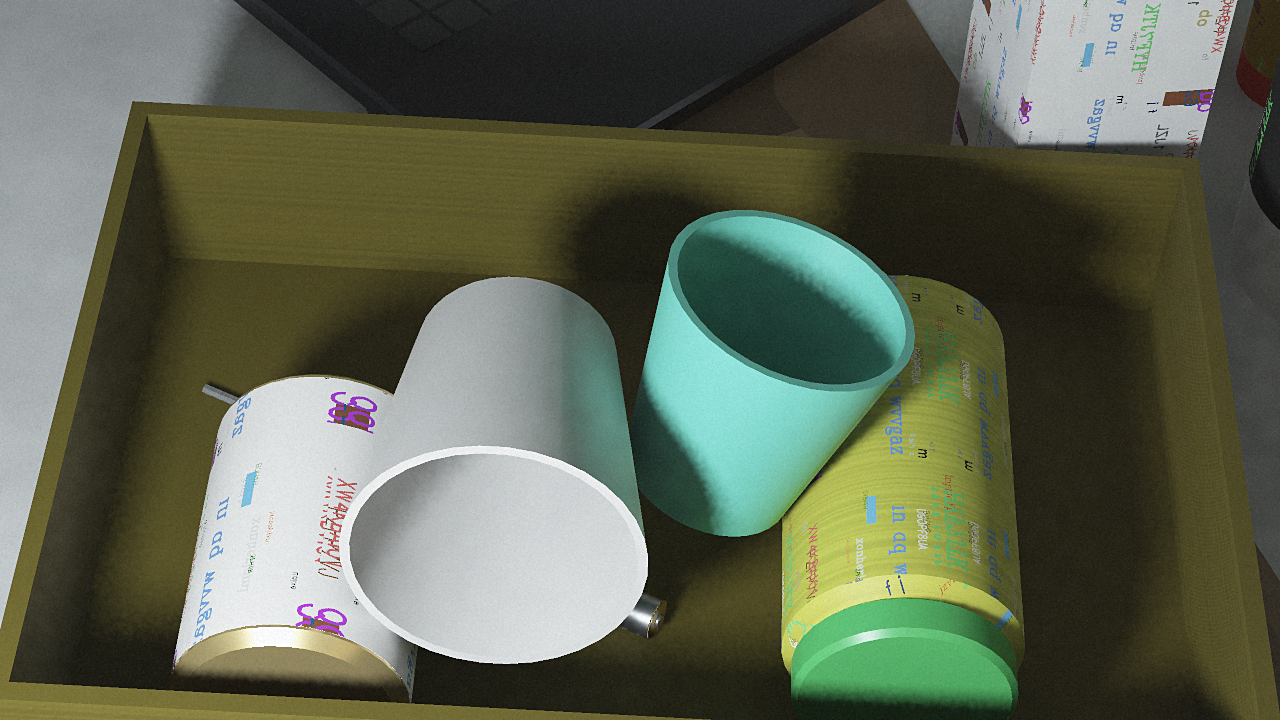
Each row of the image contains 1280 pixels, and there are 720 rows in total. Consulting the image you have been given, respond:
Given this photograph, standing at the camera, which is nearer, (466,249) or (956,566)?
(956,566)

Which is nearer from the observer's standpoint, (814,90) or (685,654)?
(685,654)

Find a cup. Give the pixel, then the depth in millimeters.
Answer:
(737, 412), 812 millimeters

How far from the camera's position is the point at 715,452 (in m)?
0.83

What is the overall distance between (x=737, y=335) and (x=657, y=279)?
5.39 inches

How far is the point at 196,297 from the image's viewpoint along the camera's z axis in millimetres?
999

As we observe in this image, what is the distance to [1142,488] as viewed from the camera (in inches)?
37.49

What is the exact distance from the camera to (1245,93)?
1103mm

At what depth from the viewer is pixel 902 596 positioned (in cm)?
82.6

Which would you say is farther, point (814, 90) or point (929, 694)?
point (814, 90)

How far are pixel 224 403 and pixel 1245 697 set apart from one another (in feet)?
1.22

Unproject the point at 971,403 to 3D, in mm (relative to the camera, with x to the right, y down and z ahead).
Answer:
(108, 14, 882)

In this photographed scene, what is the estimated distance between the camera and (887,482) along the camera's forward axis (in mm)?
851

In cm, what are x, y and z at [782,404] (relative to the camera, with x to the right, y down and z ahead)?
(4.2, 1.3, 80.5)

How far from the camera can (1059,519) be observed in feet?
3.09

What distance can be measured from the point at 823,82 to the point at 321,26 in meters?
0.20

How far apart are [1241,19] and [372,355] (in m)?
0.41

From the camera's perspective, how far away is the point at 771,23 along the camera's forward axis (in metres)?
1.10
